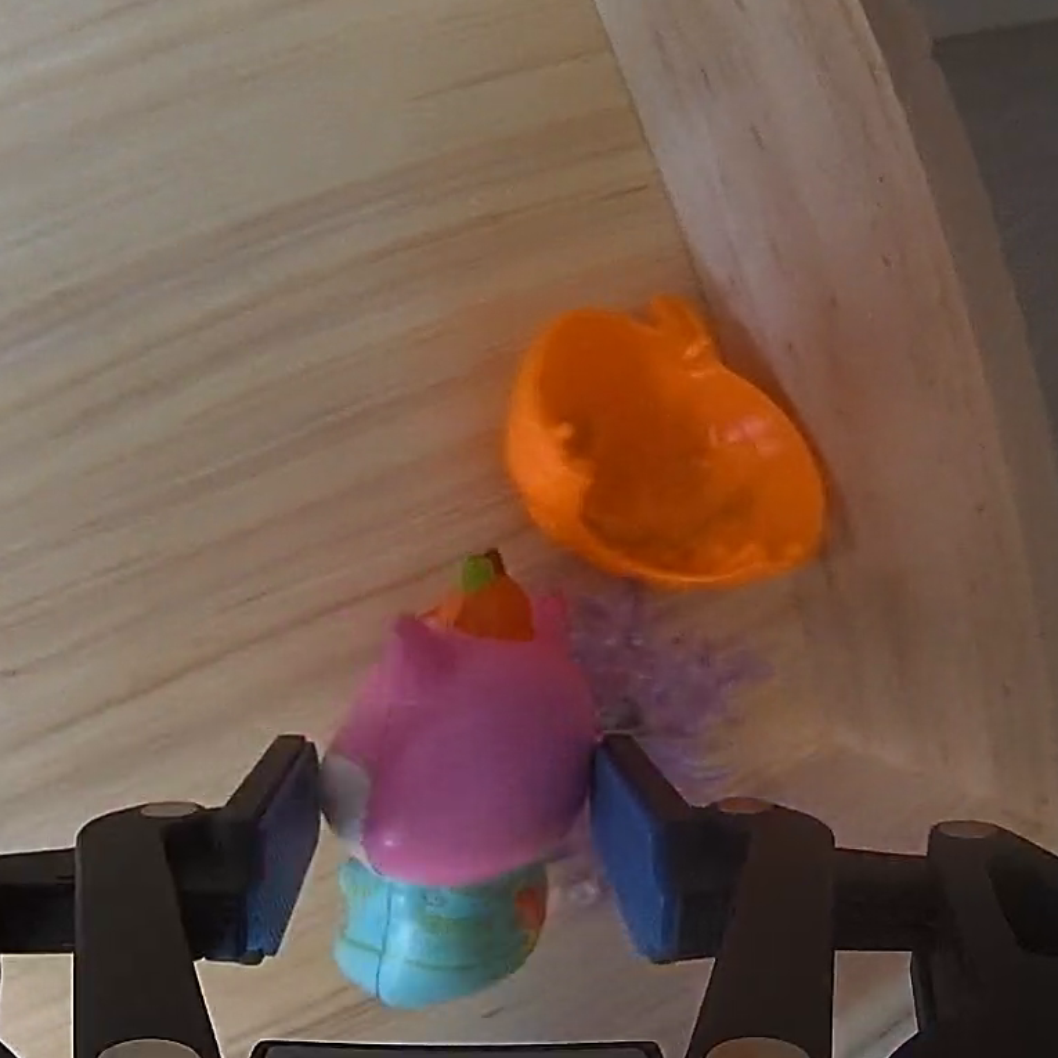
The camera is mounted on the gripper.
Query: Which direction, right or left, must x grow across the image so that the small orange cup at 652,459 gets a smaller x than the pink toy at 459,753?
Result: Left.
Query: Reading the objects left to right like words in a sentence, does the pink toy at 459,753 come after or before the small orange cup at 652,459?
Result: Before.
Query: Scanning the photo from top to bottom, which of the pink toy at 459,753 or the small orange cup at 652,459 would you reach first?
Result: The small orange cup.
